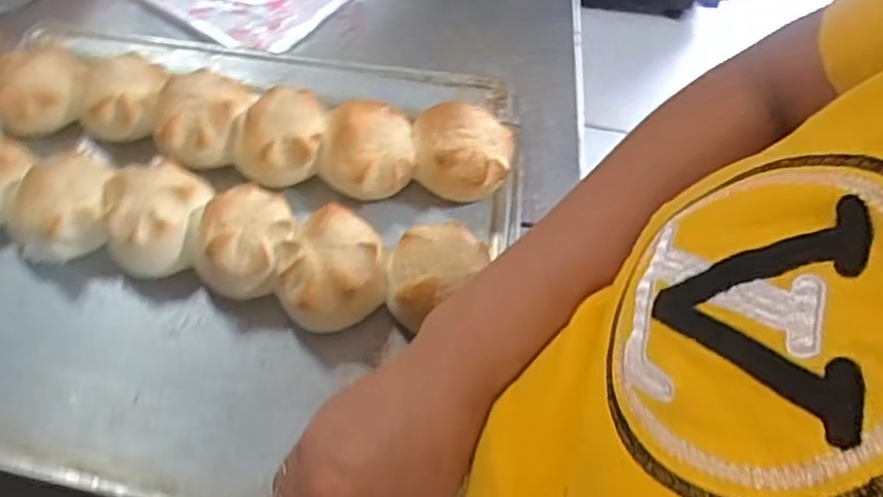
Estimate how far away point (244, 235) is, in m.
0.45
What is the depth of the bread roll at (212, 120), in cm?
53.9
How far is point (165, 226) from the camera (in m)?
0.46
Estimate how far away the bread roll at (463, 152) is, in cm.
52.3
